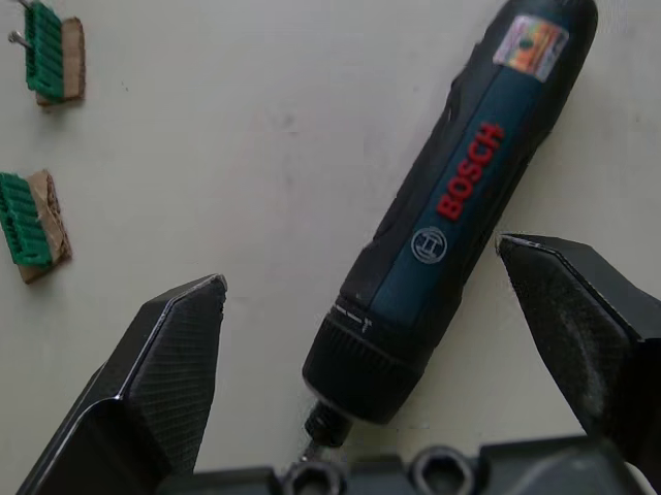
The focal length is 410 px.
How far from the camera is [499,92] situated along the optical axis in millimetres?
128

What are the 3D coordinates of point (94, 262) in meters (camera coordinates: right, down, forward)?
(-0.101, 0.008, 0.171)

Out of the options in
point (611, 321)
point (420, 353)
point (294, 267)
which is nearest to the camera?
point (611, 321)

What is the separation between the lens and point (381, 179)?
16.2 cm

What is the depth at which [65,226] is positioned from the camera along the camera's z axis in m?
0.175

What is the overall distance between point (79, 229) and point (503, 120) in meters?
0.173

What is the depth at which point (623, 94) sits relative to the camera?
15.2 cm

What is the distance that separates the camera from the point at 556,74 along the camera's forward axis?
130mm

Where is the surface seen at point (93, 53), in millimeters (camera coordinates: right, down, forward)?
(-113, -91, 190)

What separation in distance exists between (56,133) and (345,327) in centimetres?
16.5

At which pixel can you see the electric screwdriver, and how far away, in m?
[444,217], 0.125 m

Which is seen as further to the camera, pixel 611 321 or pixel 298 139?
pixel 298 139

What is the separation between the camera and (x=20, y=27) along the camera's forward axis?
19.6cm

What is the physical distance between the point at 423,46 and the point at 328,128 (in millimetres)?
53

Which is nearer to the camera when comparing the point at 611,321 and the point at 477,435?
the point at 611,321

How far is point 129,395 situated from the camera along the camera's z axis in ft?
0.197

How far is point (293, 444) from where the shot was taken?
139 mm
